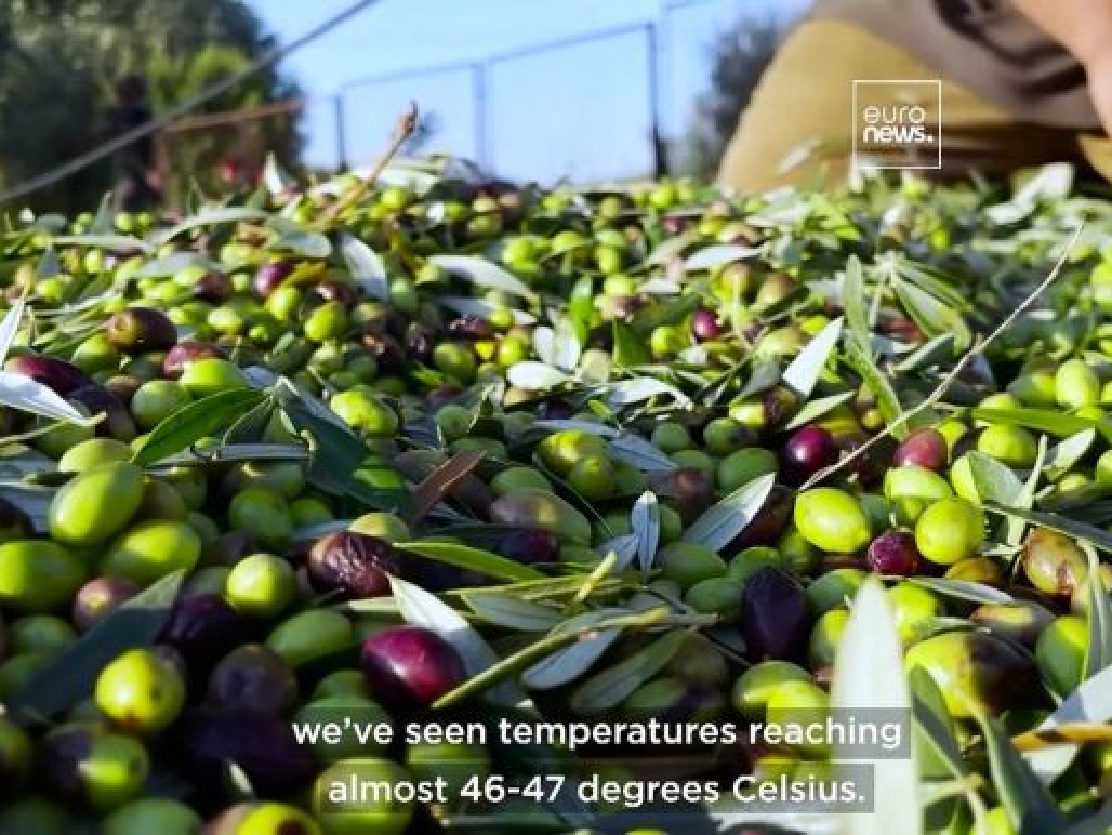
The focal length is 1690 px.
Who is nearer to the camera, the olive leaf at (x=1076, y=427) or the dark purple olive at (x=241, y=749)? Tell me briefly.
The dark purple olive is the nearer one.
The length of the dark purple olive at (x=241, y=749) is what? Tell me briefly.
I'd guess 1 inch.
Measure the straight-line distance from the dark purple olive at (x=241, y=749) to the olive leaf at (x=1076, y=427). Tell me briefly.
I'd say 8 inches.
